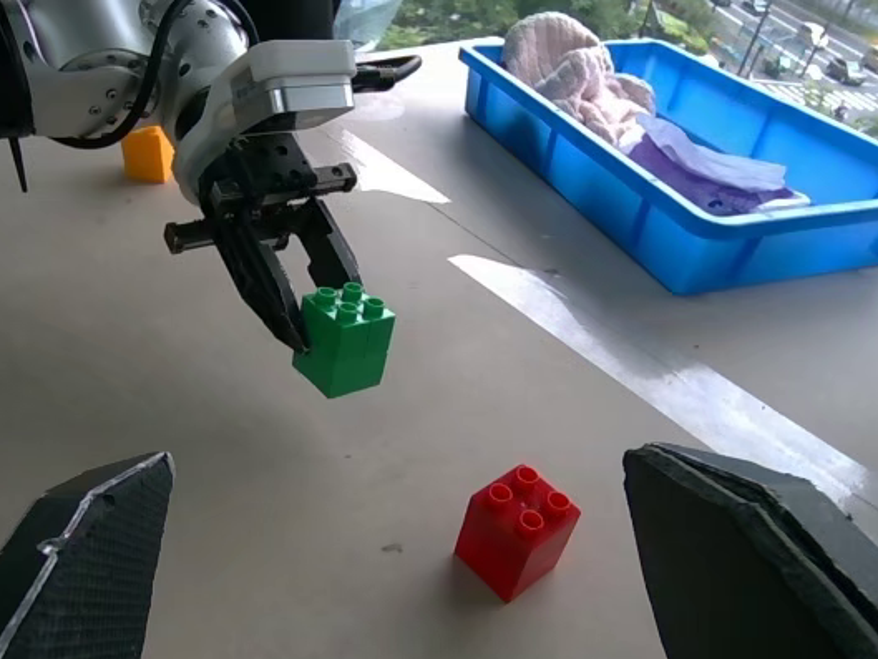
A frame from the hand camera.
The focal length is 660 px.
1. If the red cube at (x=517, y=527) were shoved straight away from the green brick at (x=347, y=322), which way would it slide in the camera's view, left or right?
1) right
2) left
1) right
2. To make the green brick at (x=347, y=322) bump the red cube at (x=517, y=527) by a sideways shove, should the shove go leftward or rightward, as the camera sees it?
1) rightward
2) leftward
1) rightward
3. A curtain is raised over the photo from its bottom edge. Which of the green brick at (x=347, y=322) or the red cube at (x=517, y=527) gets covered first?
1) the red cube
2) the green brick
1) the red cube
